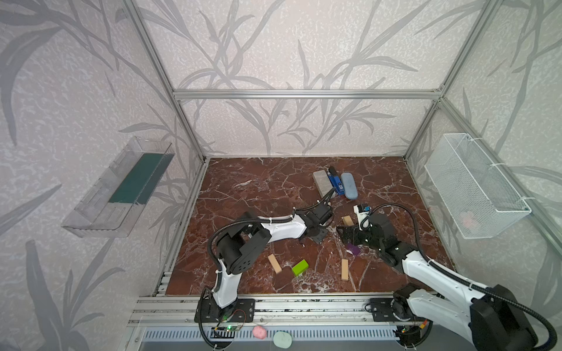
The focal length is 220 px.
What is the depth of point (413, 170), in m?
1.241
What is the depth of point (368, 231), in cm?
74.8
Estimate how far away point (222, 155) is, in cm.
127.3
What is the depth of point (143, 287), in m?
0.812
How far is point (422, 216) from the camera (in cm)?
100.0
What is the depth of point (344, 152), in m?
1.271
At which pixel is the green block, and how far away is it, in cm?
(298, 268), 82.9 cm
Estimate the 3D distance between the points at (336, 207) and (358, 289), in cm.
35.6
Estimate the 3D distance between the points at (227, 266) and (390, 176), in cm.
95.6
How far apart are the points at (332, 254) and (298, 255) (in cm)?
14.0
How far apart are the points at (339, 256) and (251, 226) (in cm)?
48.3
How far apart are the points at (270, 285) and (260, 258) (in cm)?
11.4
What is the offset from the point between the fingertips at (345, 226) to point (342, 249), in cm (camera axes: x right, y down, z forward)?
-0.8, 10.2, 3.1
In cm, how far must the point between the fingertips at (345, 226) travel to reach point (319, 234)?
11.4
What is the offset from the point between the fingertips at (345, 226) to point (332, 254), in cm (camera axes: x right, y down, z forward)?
-5.2, 11.6, 1.6
